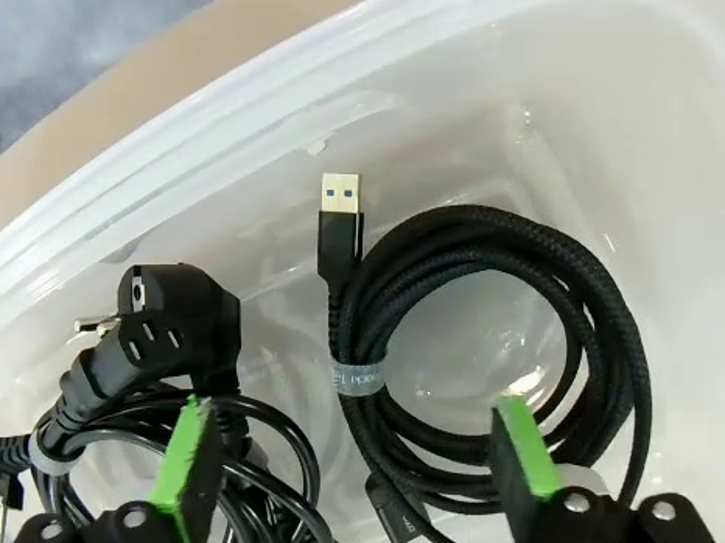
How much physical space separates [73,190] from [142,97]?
0.408 feet

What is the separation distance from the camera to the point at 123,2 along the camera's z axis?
3.378 ft

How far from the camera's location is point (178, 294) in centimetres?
16.5

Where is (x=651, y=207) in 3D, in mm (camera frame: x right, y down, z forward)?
(93, -21, 165)

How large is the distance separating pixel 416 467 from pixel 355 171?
10.1 centimetres

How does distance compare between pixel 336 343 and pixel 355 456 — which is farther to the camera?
pixel 355 456

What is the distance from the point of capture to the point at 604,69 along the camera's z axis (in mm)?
157

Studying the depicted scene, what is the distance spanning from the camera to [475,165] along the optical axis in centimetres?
17.6

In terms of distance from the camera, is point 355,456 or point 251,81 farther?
point 355,456

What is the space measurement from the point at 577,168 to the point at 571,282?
0.040 meters

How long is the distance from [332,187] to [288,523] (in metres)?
0.122

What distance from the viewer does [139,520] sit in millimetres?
95

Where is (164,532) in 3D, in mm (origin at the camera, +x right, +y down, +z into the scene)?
(-37, 48, 92)

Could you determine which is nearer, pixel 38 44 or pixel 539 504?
pixel 539 504

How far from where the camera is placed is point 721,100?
0.275ft

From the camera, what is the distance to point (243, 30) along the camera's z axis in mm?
189

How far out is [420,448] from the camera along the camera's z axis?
7.86 inches
